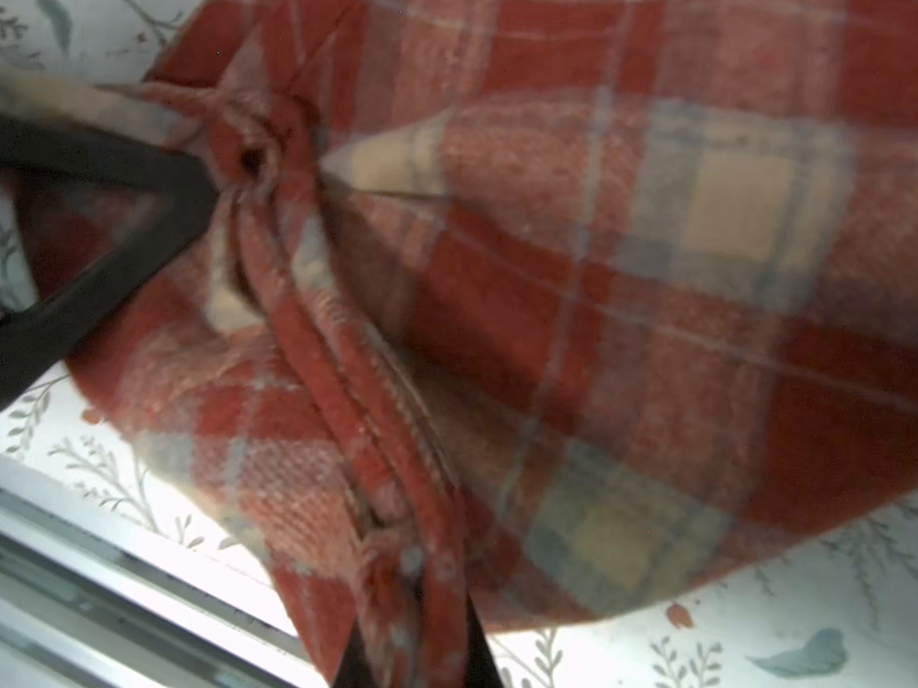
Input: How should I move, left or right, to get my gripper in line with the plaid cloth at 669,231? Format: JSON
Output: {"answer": "right"}
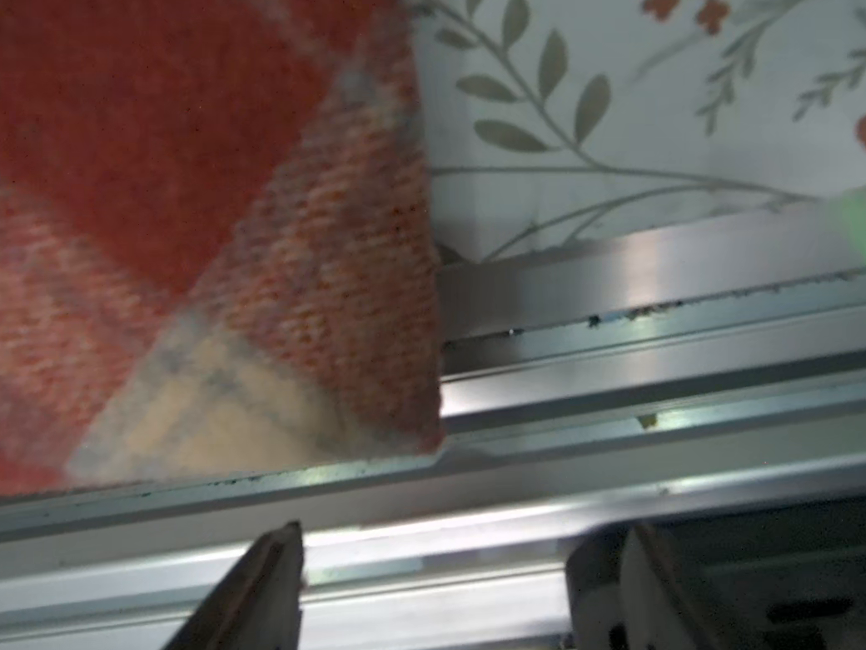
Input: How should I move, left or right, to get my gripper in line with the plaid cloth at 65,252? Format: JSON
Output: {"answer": "left"}
